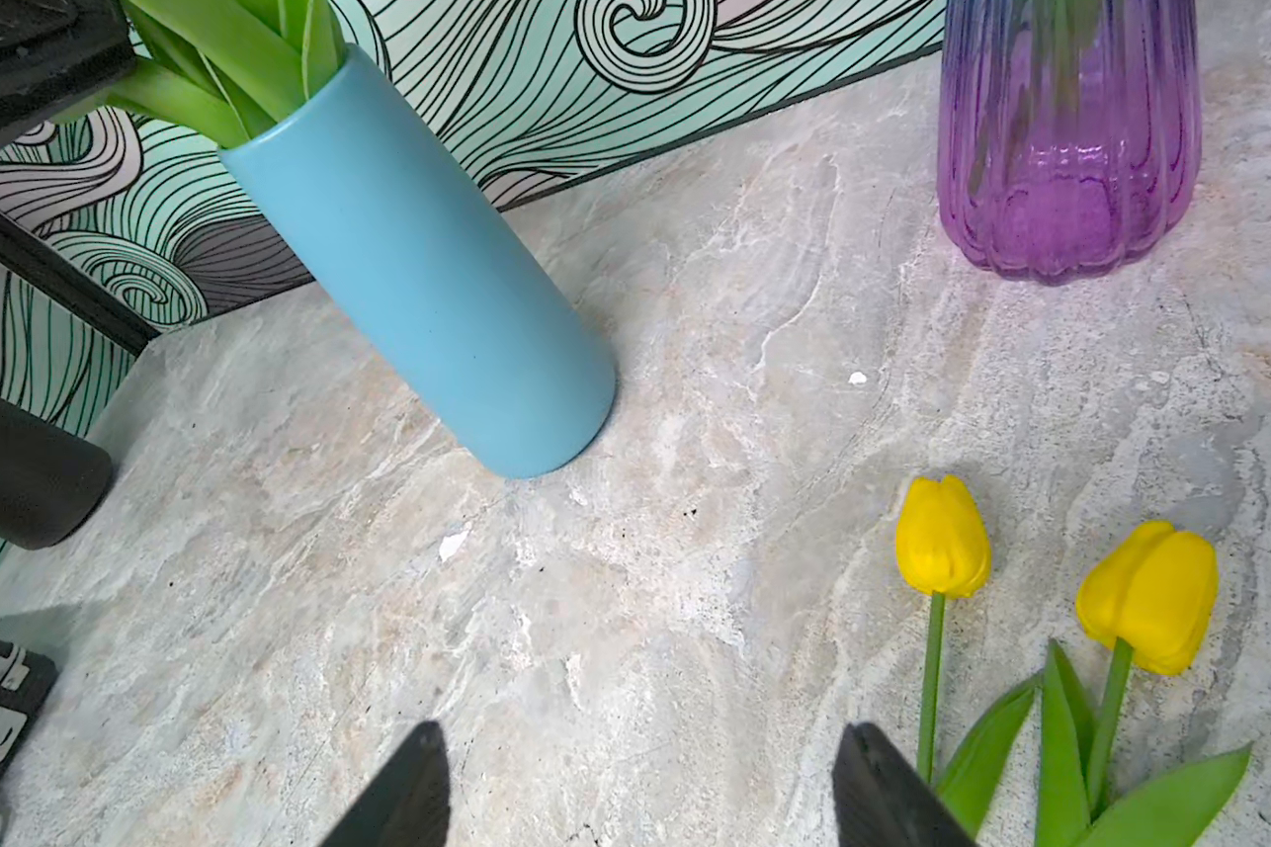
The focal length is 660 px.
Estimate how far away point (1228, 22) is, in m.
0.385
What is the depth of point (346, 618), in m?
0.407
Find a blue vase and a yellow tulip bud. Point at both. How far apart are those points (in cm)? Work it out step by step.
Blue vase: at (381, 212), depth ≈ 28.4 cm
Yellow tulip bud: at (1145, 600), depth ≈ 21.8 cm
Difference in the image plane ≈ 30.6 cm
Depth difference = 28.4 − 21.8 = 6.6 cm
Total distance = √(difference in the image plane² + depth difference²) = √(30.6² + 6.6²) = 31.3 cm
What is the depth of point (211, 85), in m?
0.254
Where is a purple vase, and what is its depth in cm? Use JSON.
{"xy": [1073, 94], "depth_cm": 26.4}
